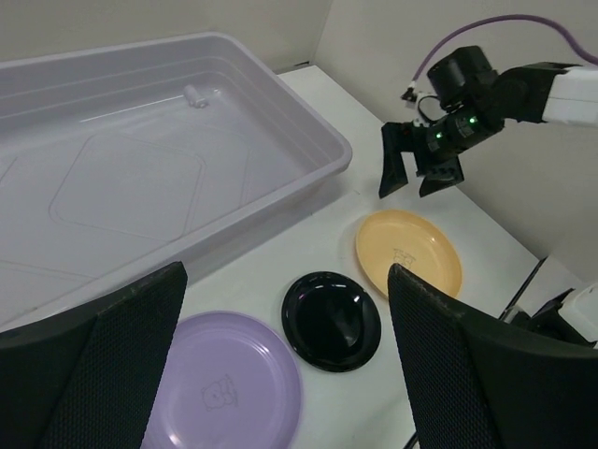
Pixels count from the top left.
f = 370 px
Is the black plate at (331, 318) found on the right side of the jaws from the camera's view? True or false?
true

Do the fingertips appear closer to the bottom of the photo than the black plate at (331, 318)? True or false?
false

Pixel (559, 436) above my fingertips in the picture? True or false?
false

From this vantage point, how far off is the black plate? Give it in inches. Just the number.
20.9

